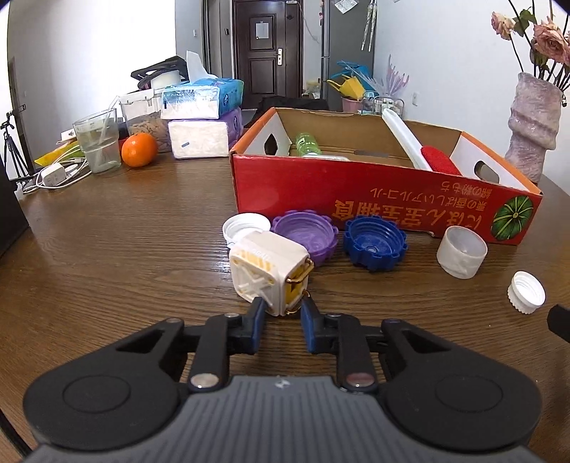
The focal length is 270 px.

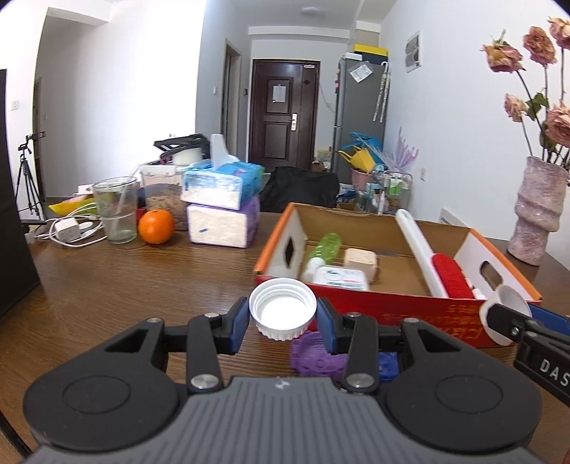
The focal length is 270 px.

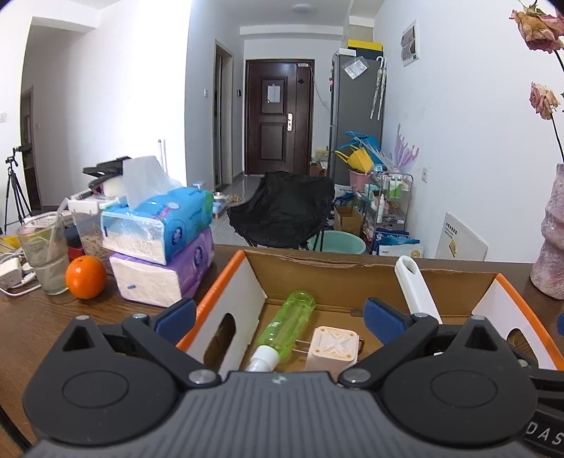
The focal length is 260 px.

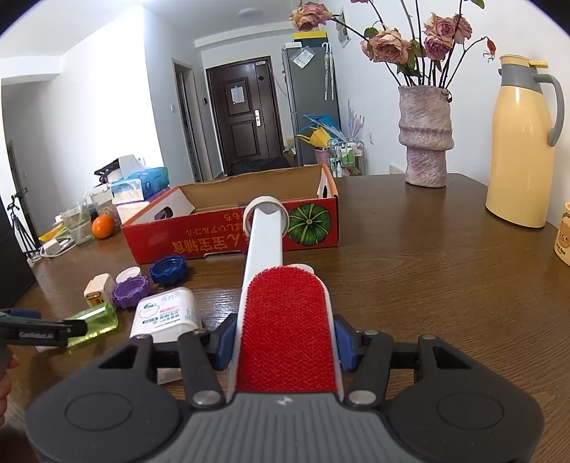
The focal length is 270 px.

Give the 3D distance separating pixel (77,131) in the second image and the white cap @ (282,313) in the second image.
150.6 inches.
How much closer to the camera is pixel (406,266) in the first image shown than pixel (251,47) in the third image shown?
134.5 inches.
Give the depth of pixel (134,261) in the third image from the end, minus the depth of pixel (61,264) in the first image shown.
6.2 inches.
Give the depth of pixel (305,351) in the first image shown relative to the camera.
5.9 inches.
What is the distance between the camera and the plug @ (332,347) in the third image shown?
8.3 inches.
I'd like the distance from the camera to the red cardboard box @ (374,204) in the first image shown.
8.6 inches.
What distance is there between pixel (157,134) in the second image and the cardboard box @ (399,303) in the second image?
114.2 inches.
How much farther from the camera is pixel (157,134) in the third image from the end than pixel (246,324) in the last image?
91.9 inches.
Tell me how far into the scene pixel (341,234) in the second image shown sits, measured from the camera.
17.2 inches.
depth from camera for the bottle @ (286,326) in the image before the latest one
9.6 inches.
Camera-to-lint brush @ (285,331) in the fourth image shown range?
4.4 inches.
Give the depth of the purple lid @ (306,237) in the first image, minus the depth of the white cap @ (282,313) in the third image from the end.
2.8 inches.
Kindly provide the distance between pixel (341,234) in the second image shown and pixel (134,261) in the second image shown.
13.2 inches.
